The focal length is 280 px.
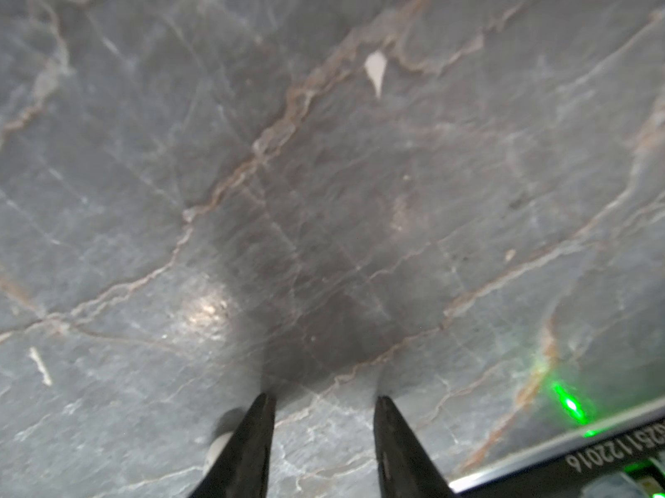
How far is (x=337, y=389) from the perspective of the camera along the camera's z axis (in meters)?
0.10

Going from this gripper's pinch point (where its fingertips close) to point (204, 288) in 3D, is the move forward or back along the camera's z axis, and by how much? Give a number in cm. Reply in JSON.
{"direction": "back", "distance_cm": 1.7}

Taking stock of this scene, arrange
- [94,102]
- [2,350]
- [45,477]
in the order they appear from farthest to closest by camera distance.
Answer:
1. [45,477]
2. [2,350]
3. [94,102]

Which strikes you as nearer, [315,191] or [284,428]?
[315,191]

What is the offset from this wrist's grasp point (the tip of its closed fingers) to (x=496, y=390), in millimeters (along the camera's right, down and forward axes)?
(65, -1, 12)

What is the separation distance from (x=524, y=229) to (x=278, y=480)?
0.13 metres

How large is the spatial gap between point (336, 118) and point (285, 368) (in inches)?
2.83

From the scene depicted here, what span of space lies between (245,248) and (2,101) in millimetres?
56

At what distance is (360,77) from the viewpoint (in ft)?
0.20

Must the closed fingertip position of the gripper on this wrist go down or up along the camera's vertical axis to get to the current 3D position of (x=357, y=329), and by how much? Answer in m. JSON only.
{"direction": "up", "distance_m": 0.027}

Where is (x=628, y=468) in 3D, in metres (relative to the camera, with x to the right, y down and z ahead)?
(0.117, 0.081, 0.113)

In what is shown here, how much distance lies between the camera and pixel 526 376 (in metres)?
0.10

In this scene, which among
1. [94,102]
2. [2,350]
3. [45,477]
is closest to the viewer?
[94,102]

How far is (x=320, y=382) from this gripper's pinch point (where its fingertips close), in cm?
0.8

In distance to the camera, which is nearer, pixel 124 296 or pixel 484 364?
pixel 124 296

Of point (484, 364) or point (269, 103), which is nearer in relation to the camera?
point (269, 103)

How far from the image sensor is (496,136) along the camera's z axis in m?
0.07

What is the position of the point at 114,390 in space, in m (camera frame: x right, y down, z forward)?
(-0.070, 0.043, 0.087)

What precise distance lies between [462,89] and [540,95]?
0.063ft

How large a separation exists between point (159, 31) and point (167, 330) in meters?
0.07

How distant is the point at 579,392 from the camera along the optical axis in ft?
0.36

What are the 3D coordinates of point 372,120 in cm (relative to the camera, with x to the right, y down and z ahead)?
(0.9, -2.8, 6.5)

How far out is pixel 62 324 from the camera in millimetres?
76

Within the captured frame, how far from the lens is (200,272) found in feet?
0.24

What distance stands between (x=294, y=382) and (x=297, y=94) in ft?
0.27

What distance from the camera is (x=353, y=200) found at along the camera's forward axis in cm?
7.2

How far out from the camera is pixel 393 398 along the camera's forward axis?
0.10 metres
